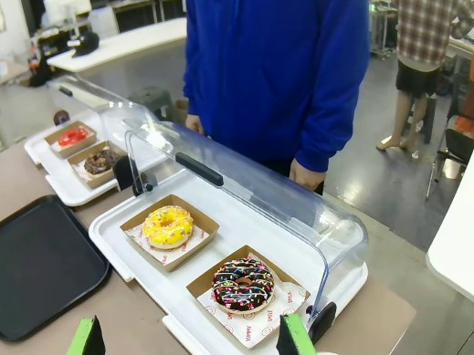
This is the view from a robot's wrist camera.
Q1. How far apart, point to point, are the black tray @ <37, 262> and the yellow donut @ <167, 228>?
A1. They're about 28.1 centimeters apart.

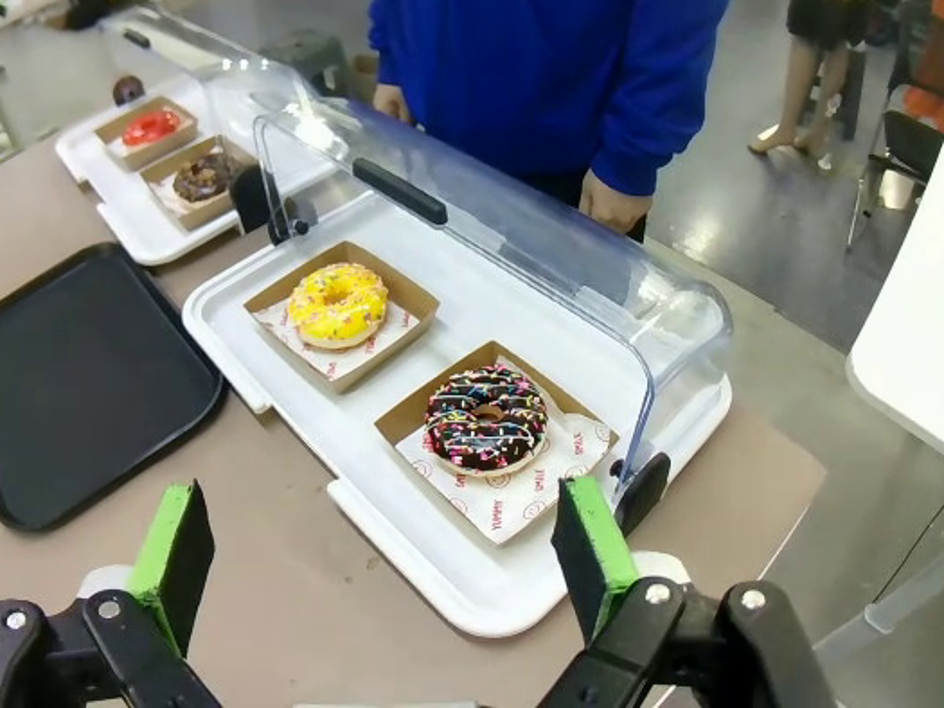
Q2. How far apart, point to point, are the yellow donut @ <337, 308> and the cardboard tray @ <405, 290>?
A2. They're about 6.6 centimeters apart.

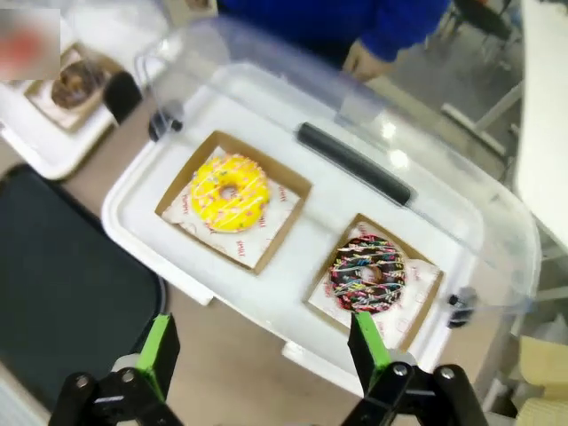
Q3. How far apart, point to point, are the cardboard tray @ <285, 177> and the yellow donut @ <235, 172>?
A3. They're about 6.1 centimeters apart.

